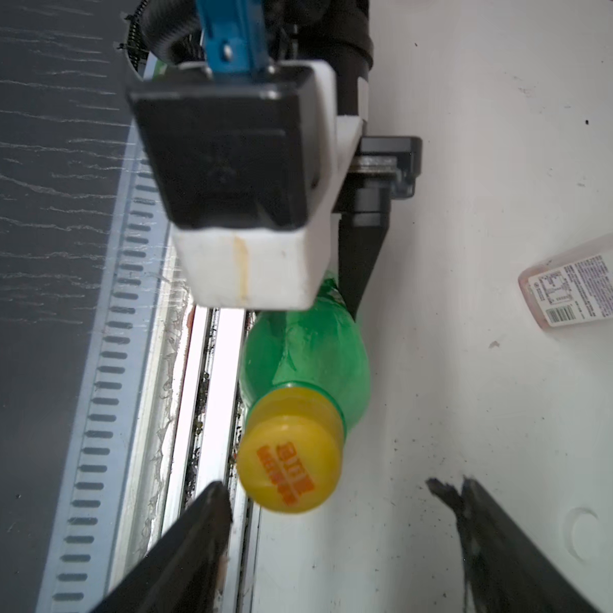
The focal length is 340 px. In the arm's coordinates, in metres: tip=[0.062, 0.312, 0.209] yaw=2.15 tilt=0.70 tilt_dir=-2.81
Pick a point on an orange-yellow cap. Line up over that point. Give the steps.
Orange-yellow cap: at (288, 466)
Where the gripper would land: (298, 420)
Error right in the image ≈ -0.016 m
Error up in the image ≈ 0.009 m (as if seen from straight overhead; perspective puts the point's pixel below the landing spot)
Image right, in the arm's axes = (cos(yaw), sin(yaw)) = (cos(2.15), sin(2.15)) = (-0.547, 0.837)
Image up, in the arm's axes = (-sin(yaw), cos(yaw)) = (-0.837, -0.547)
Move = error right · image right + error up · image up = -0.016 · (-0.547, 0.837) + 0.009 · (-0.837, -0.547) = (0.001, -0.018) m
Target = tip + move = (0.062, 0.312) + (0.001, -0.018) = (0.063, 0.294) m
Distance to move = √(0.001² + (-0.018)²) = 0.018 m
Lined up before moving (within 0.02 m)? 0.018 < 0.02, so yes
